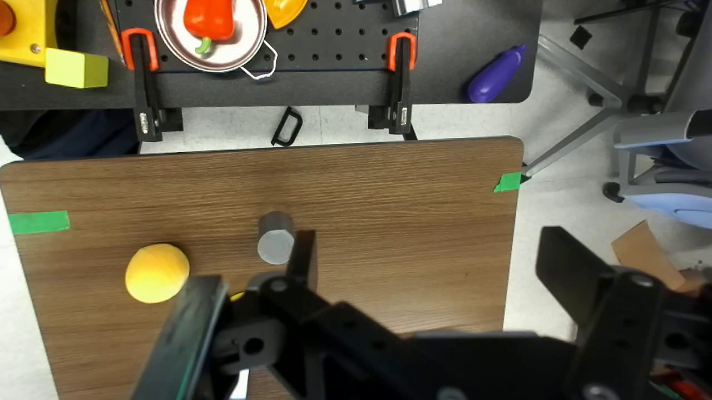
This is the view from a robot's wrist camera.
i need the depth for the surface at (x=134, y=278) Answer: It's roughly 44.8 cm from the lens.
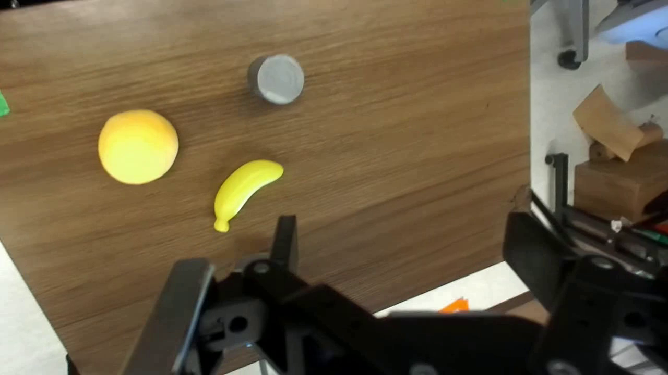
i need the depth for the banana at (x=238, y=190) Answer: It's roughly 39.4 cm from the lens.
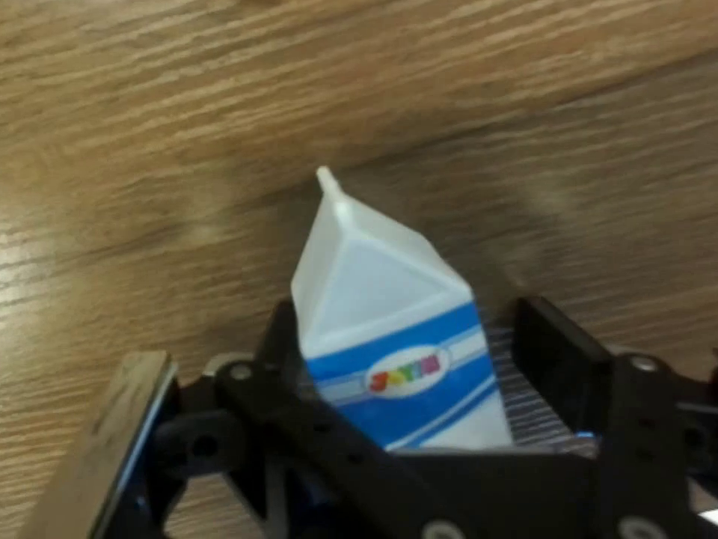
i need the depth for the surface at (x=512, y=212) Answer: It's roughly 14.8 cm from the lens.
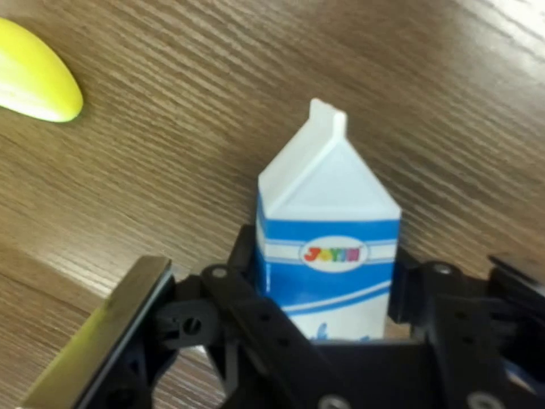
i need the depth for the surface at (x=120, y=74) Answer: It's roughly 15.1 cm from the lens.
